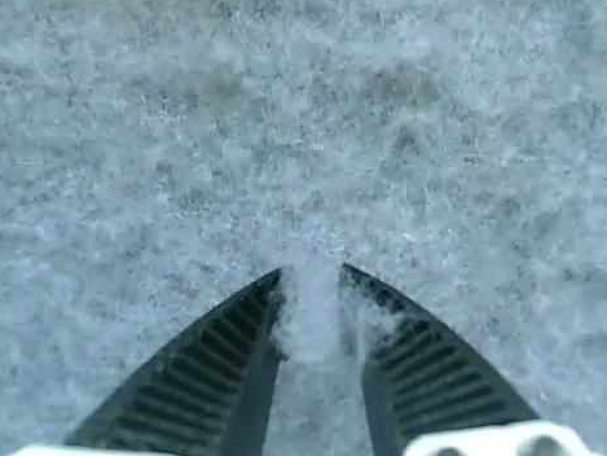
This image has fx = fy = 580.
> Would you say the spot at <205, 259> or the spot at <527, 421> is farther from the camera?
That would be the spot at <205, 259>.
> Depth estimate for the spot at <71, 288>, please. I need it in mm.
Looks like 140 mm.
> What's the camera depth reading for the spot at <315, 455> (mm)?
Around 134 mm.
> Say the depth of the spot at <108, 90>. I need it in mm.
Somewhere near 141 mm.
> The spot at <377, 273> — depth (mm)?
135 mm or so.
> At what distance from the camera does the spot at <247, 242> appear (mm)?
Depth: 137 mm.
